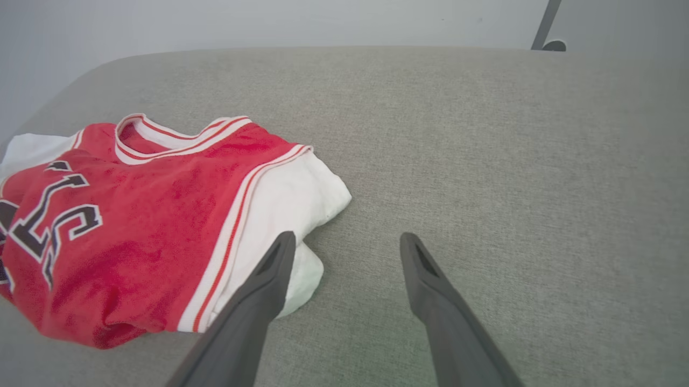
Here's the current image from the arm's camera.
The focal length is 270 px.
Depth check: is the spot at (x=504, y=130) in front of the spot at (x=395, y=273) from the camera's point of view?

no

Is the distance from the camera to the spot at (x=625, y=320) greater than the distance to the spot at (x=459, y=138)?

no

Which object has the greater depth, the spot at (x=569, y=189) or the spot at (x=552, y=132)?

the spot at (x=552, y=132)

